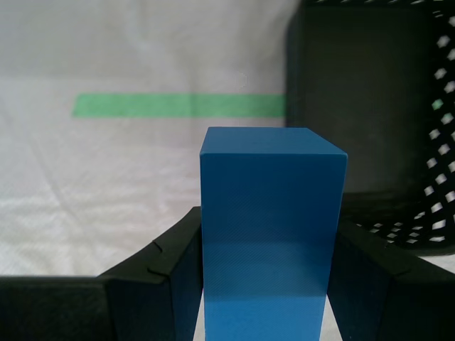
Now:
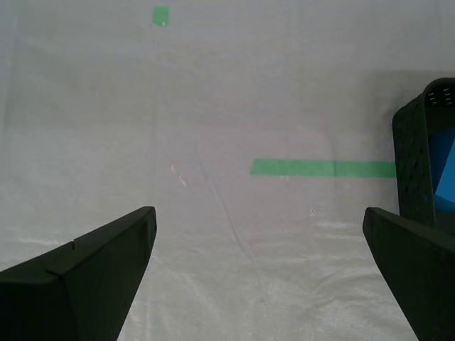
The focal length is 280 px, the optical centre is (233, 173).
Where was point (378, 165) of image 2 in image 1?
[257, 100]
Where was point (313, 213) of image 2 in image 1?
[162, 168]
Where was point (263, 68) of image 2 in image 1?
out of view
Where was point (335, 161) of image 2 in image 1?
[194, 96]
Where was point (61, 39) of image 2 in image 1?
out of view
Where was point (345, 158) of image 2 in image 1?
[210, 89]
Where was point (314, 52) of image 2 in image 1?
out of view
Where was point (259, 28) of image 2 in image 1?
out of view
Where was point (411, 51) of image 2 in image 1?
out of view
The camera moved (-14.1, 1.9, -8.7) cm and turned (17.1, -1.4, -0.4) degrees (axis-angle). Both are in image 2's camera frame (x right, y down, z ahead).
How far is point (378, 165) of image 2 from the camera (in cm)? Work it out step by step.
In image 1: (257, 100)
Lens distortion: small
With the camera's turn undone = (257, 100) rotated by (-17.1, 1.4, 0.4) degrees = (263, 185)
Shift in x = 263 - 378 = -115 px
Pixels from centre = 263 - 233 = 30 px
Depth = (focal length × move right - pixels from centre × move ahead) / shift = (280 × (-14.1) - 30 × (-8.7)) / (-115) = (-3948 - (-261)) / (-115) = -3687 / (-115) = 32.1 cm
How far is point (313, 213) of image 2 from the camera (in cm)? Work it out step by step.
In image 1: (162, 168)
Lens distortion: small
With the camera's turn undone = (162, 168) rotated by (-17.1, 1.4, 0.4) degrees = (166, 253)
Shift in x = 166 - 313 = -147 px
Pixels from centre = 166 - 233 = -67 px
Depth = (focal length × move right - pixels from centre × move ahead) / shift = (280 × (-14.1) - (-67) × (-8.7)) / (-147) = (-3948 - 582.9) / (-147) = -4530.9 / (-147) = 30.8 cm
